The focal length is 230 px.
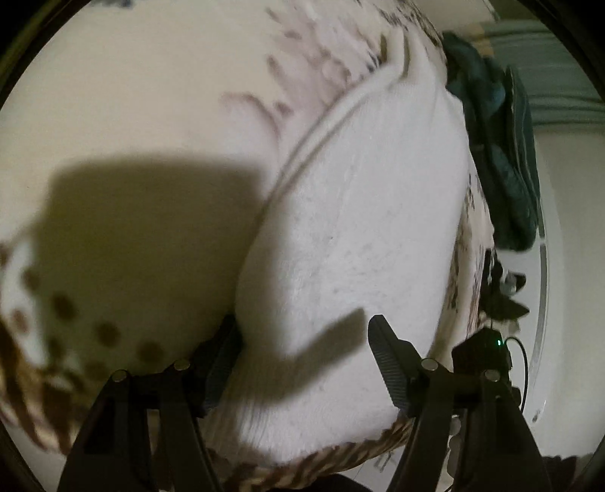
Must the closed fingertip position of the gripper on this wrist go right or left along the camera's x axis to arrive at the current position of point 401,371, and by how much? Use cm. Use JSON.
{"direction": "right", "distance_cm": 3.6}

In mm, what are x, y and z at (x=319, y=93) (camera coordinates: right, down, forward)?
(9, -98, 117)

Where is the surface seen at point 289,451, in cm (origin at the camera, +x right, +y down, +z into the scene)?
(-1.0, 12.6, 10.8)

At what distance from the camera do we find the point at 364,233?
0.128 meters

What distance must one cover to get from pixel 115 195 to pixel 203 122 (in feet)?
0.150

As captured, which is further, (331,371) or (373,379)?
(373,379)

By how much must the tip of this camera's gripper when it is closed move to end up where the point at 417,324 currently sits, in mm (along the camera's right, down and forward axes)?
(101, 28, 55)

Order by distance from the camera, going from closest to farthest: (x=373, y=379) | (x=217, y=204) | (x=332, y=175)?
(x=217, y=204), (x=332, y=175), (x=373, y=379)

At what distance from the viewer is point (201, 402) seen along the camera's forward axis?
0.059 m

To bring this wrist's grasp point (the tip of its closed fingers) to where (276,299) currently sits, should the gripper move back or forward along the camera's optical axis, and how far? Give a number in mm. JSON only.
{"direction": "back", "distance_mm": 34}

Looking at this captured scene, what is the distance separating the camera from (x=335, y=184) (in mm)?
112

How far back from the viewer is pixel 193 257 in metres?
0.082

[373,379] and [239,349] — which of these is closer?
[239,349]

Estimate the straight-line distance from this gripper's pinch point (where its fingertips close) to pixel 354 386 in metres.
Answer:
0.066

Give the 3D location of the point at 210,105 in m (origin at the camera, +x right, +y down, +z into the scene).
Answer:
(-0.041, -0.064, 0.078)

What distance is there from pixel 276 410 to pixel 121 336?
0.274 feet

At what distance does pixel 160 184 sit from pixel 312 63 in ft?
0.399

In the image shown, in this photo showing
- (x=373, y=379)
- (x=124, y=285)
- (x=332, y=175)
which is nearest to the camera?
(x=124, y=285)

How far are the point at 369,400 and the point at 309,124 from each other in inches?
7.79

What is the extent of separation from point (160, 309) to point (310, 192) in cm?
8.1

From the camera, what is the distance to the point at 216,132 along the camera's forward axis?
0.269 feet

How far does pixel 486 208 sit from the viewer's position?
2.222ft

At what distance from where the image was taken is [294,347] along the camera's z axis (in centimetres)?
10.5

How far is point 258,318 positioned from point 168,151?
0.254 ft

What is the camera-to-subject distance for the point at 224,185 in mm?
88

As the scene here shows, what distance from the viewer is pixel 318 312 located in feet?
0.368

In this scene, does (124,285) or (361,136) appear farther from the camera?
(361,136)
